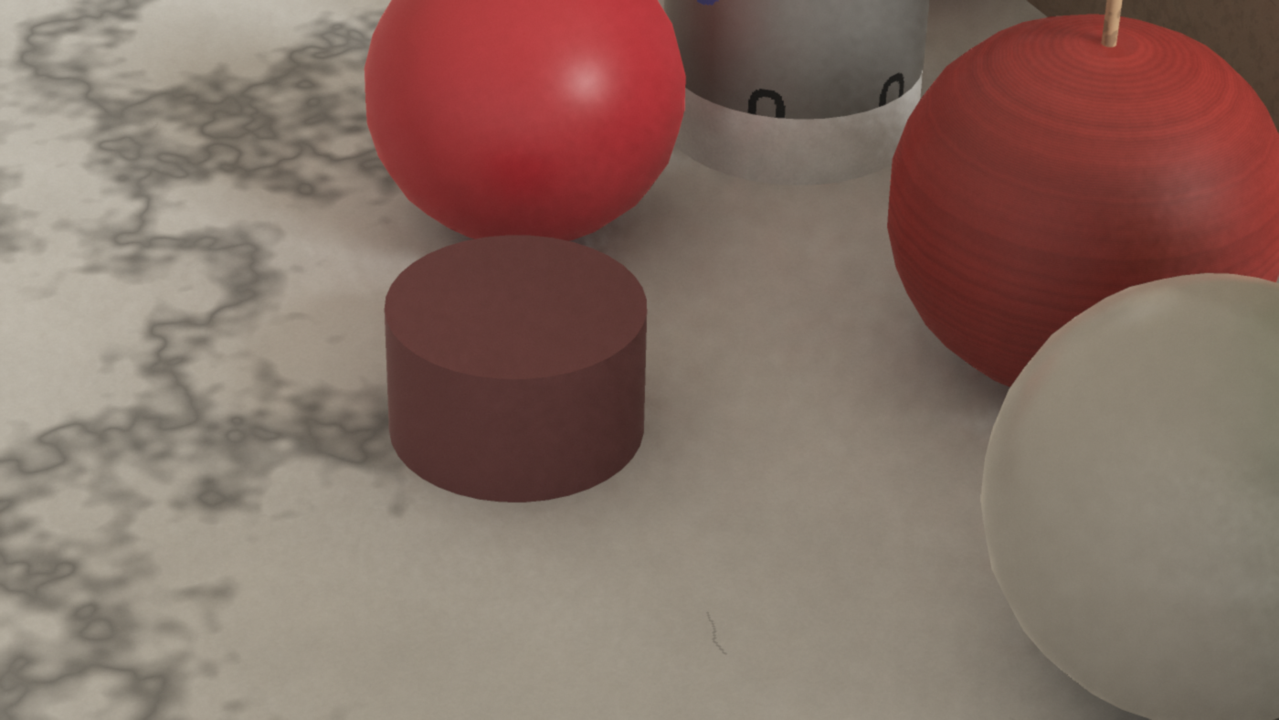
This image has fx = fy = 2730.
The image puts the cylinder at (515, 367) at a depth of 44.3 cm.
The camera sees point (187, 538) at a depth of 44.4 cm.
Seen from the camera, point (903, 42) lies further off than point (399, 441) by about 7.2 cm.
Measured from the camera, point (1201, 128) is 44.5 cm away.
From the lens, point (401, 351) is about 44.9 cm away.
